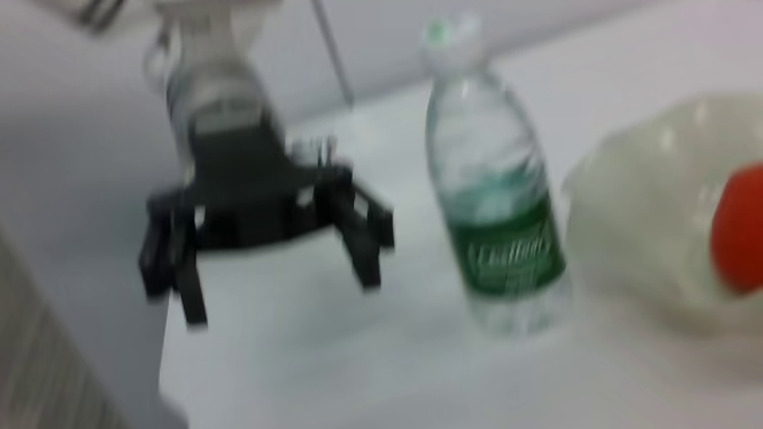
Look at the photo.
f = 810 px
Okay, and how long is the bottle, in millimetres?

175 mm

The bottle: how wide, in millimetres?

58 mm

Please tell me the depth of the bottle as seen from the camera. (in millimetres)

414 mm

